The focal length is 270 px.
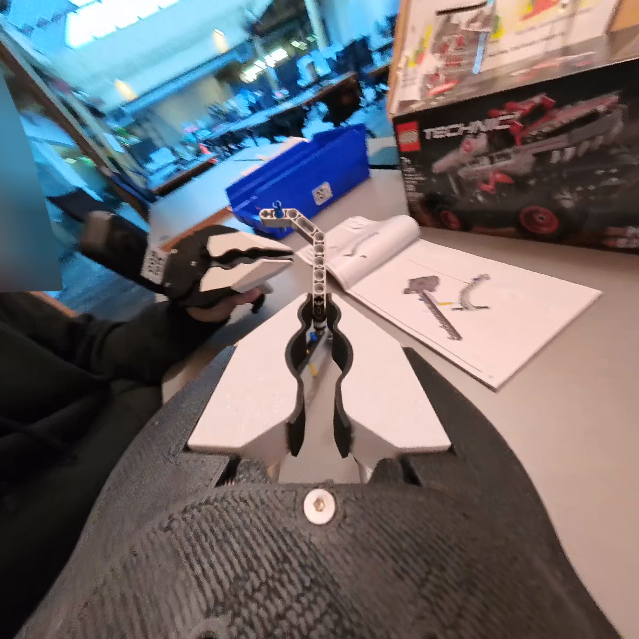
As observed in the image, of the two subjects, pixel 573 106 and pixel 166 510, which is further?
pixel 573 106

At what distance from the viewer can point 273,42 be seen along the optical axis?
4942 millimetres

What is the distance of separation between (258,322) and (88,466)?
22.5cm

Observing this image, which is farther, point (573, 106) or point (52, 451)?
point (52, 451)

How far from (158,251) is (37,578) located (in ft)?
0.910

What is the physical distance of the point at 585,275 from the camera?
236 millimetres

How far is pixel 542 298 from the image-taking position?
0.235m

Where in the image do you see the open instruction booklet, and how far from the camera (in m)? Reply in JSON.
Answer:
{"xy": [449, 304], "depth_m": 0.270}

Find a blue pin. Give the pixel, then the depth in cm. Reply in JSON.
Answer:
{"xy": [276, 207], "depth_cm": 15.3}

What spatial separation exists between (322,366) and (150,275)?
20.7 cm

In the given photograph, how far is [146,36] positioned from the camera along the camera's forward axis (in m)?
4.611

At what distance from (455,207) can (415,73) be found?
0.264 metres

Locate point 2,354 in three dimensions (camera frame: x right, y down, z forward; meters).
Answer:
(-0.287, 0.032, 0.243)

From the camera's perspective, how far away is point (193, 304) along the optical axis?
0.279 m

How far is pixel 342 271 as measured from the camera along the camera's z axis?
34.1 centimetres

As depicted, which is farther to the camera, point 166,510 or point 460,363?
point 460,363

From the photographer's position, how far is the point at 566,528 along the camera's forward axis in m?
0.140

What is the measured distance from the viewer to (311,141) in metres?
0.696

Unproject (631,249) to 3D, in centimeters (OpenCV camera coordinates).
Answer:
(26.8, -6.0, 23.0)

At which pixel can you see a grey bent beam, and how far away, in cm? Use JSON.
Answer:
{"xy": [316, 256], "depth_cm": 15.2}
